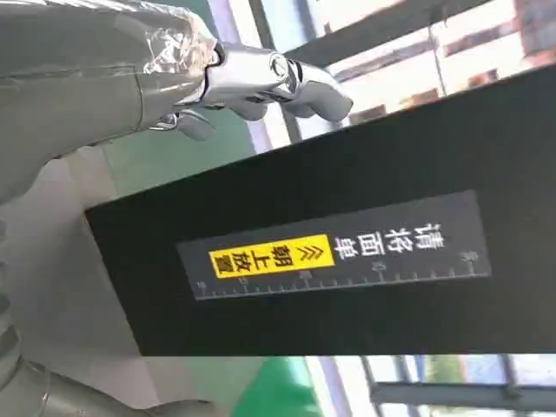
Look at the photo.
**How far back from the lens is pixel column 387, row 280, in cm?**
25.5 cm

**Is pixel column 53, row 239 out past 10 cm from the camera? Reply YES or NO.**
YES

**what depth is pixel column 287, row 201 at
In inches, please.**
10.5 in

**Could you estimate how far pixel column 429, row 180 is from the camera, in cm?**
23.2 cm

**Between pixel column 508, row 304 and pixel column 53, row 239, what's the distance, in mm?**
348 mm

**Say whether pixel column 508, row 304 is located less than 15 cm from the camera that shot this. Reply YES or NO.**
NO

